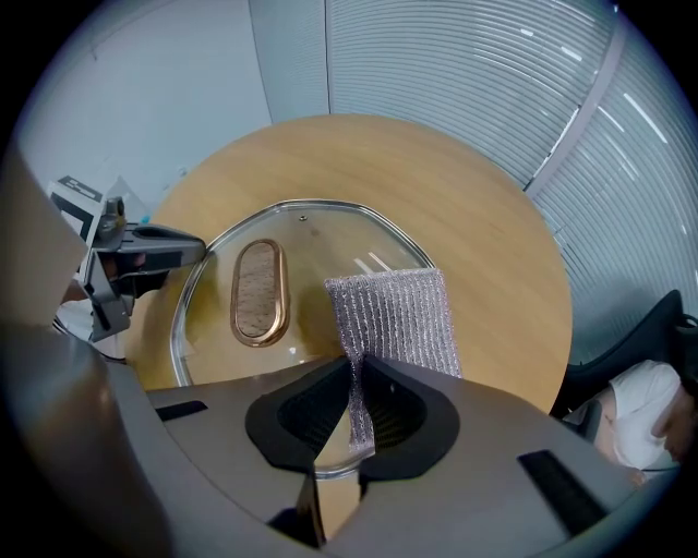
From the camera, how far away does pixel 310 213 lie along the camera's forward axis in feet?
0.692

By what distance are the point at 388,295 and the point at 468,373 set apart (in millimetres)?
122

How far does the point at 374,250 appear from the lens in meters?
0.188

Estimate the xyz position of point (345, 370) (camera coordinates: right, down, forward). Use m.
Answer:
(-0.006, 0.058, 0.096)

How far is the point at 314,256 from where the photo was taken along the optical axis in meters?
0.182

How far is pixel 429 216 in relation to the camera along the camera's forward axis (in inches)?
8.69

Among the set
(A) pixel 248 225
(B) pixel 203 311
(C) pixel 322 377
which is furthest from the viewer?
(A) pixel 248 225

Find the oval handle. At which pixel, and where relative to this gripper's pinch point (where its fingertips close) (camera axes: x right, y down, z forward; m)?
(259, 291), offset (-0.050, -0.045, -0.017)

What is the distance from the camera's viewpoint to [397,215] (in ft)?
0.717

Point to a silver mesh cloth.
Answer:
(398, 317)

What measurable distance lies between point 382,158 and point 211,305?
1.267 ft

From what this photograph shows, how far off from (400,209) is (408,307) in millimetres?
166

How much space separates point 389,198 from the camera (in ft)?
0.766

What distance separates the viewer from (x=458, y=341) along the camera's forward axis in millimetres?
146

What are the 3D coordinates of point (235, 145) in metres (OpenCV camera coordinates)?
(-0.377, -0.419, 0.365)

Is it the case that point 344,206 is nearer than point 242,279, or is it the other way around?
point 242,279

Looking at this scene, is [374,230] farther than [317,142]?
No

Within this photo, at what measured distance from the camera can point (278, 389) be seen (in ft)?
0.199

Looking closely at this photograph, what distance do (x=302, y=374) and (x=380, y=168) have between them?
0.334 m
